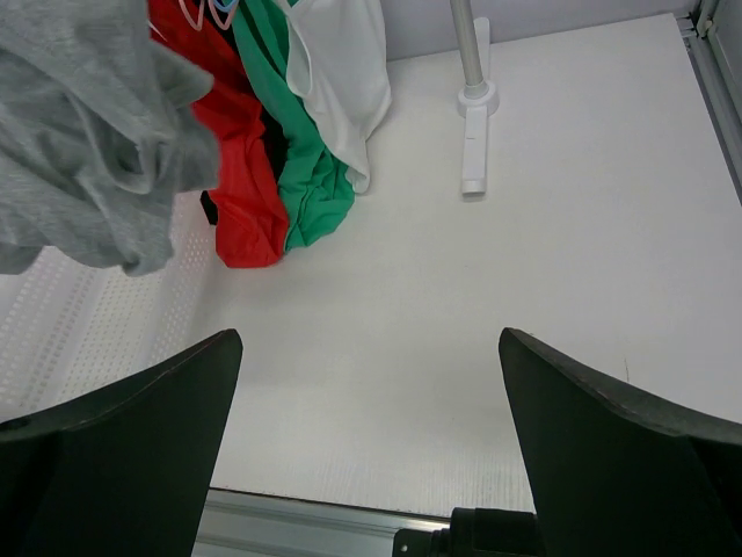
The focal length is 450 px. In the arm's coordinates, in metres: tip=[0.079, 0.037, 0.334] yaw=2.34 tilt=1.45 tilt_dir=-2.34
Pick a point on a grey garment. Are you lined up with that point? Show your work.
Grey garment: at (104, 139)
Spot straight below the gripper: (465, 485)
Gap right in the picture ≈ -0.172 m
Gap up in the picture ≈ 0.159 m
Picture right, in the arm's axes = (cos(yaw), sin(yaw)) = (cos(2.34), sin(2.34)) = (-0.696, 0.718)
Picture up, in the arm's axes = (-sin(yaw), cos(yaw)) = (-0.718, -0.696)
Move = gap right × picture right + gap up × picture up = -0.172 × (-0.696, 0.718) + 0.159 × (-0.718, -0.696) = (0.006, -0.234) m
Goal = tip + move = (0.079, 0.037) + (0.006, -0.234) = (0.085, -0.197) m
Distance to move = √(0.006² + (-0.234)²) = 0.234 m
Lined up (within 0.02 m)? 0.234 ≥ 0.02, so no
